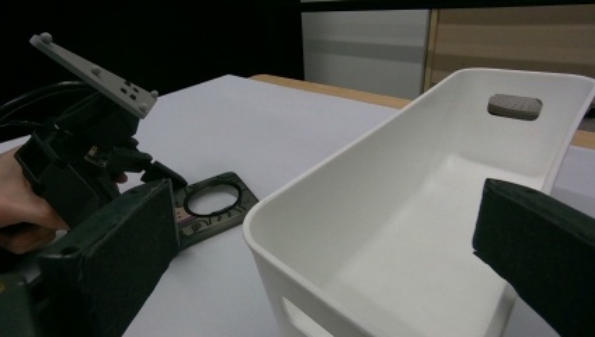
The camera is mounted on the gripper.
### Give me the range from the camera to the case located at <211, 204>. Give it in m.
0.303

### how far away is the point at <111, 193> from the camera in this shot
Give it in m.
0.218

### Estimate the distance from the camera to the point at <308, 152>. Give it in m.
0.374

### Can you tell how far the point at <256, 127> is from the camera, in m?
0.460

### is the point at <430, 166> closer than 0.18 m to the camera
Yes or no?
no

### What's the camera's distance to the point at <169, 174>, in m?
0.311

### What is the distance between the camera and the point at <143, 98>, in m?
0.222

